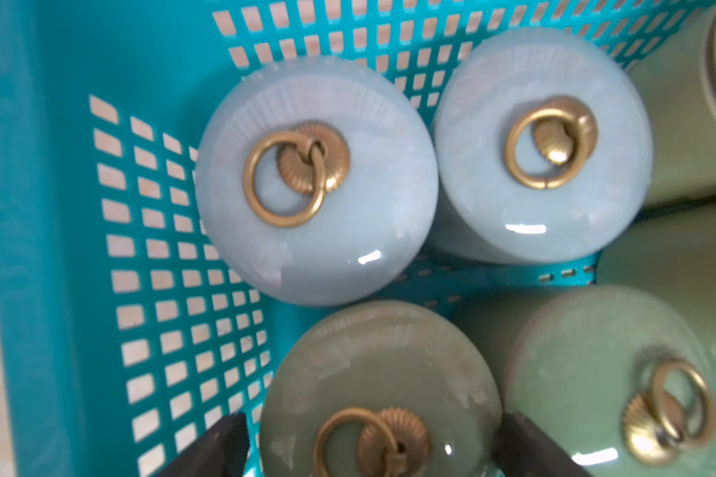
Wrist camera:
Estimate the distance between the fingertips and the dark green canister located at (377, 414). (in millimeters)
approximately 17 millimeters

Gripper pointing at the paler green neighbour located at (617, 404) with under 30 millimeters of offset from its axis? True or false?
false

